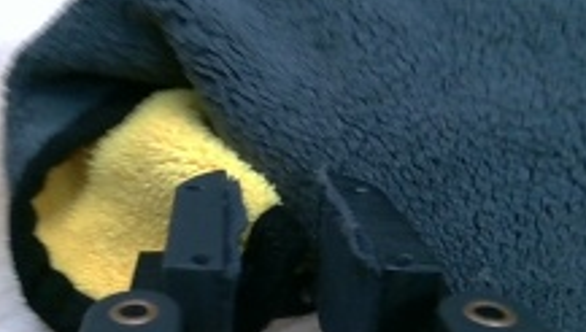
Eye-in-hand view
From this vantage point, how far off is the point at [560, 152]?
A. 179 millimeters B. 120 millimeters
B.
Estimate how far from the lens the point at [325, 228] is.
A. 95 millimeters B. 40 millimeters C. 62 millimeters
A.
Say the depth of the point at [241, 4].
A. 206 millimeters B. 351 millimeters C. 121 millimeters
C.
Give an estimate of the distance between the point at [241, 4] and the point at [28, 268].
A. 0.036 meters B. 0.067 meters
B.
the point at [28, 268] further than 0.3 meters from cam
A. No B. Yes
A.
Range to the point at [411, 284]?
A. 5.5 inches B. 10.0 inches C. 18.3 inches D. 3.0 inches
D.
